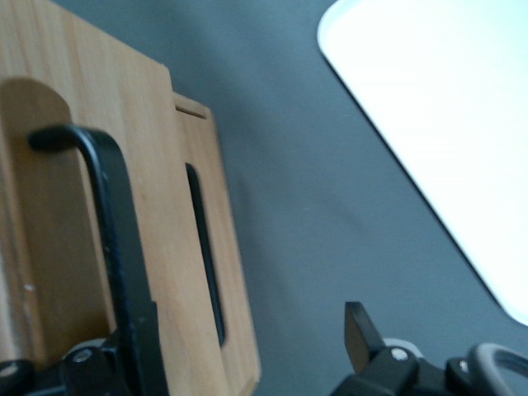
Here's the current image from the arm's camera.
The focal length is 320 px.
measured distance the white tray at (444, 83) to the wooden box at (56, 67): 32.0 cm
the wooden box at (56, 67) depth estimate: 14.5 cm
